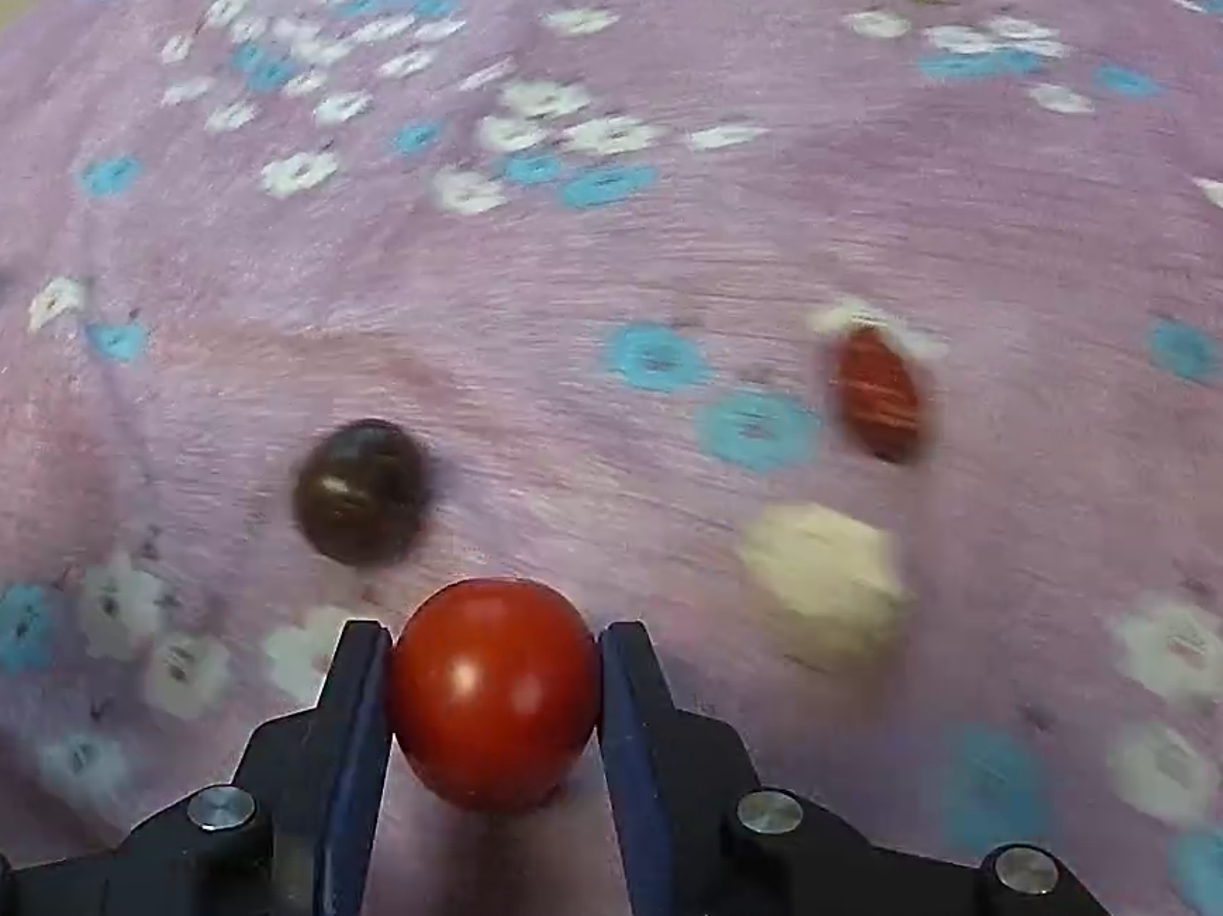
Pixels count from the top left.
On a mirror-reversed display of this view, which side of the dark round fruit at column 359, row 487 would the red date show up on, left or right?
left
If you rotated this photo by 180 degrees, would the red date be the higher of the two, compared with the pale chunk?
no
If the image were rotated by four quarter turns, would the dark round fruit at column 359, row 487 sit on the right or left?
left
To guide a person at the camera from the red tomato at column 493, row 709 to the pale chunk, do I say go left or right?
right
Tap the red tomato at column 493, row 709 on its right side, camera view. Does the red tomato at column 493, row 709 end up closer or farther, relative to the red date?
farther
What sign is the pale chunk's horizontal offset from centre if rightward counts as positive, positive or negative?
positive
